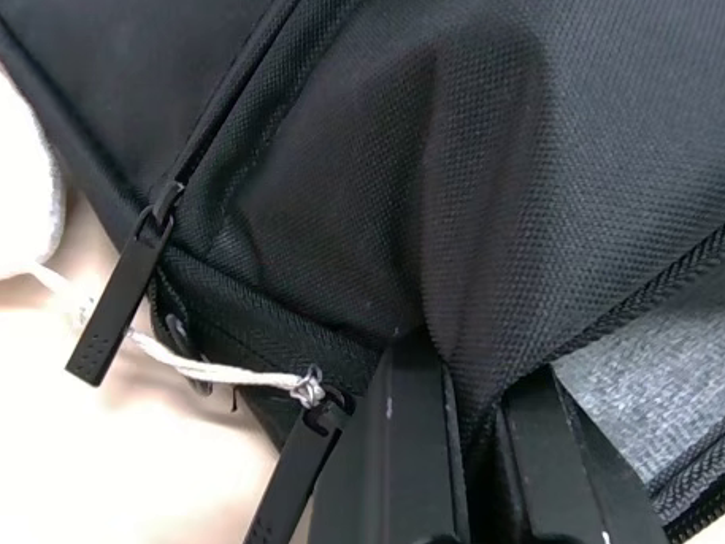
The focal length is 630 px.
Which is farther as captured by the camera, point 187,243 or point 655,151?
point 187,243

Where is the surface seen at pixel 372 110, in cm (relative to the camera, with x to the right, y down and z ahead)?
(0.1, -2.4, 9.3)

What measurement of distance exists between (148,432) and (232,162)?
2.36 inches

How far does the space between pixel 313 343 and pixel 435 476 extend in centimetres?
4.7

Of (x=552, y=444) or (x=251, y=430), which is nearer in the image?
(x=552, y=444)

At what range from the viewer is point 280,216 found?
4.21 inches

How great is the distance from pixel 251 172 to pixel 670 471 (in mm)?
84

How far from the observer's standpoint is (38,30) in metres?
0.145

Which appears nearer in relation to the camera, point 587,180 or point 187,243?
point 587,180

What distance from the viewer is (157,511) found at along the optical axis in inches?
4.81

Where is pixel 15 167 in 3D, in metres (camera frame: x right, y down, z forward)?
(-0.075, -0.023, 0.138)

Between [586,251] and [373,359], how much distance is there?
42 mm

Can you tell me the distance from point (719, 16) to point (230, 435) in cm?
11.2

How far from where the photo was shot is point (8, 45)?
0.146 m

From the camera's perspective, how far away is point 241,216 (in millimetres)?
112

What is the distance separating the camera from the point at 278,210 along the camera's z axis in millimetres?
107

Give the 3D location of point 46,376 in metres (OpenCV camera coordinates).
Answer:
(-0.069, 0.023, 0.139)

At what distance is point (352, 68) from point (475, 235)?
0.038 m

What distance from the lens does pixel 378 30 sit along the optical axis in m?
0.098

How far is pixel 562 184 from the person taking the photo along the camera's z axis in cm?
7.1

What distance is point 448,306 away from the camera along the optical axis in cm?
7.8
